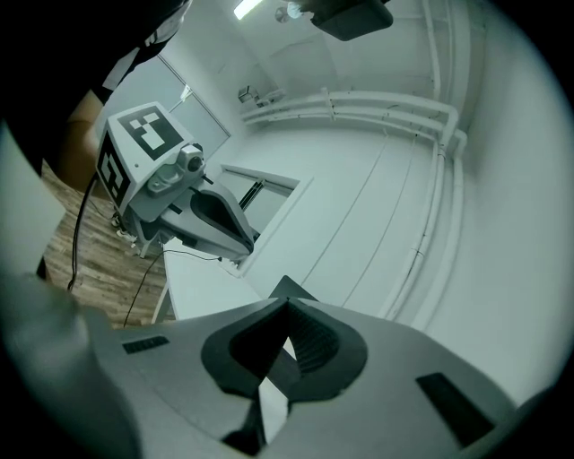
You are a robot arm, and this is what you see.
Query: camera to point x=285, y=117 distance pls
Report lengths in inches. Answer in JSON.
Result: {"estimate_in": 68.8}
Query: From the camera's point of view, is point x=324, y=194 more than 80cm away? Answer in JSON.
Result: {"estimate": true}
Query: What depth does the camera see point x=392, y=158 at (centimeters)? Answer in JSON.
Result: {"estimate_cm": 104.1}
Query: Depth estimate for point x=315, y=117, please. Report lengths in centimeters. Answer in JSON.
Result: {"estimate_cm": 181.7}
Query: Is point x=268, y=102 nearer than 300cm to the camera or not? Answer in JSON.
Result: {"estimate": true}
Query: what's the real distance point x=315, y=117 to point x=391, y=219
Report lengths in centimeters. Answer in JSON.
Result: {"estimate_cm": 199.0}
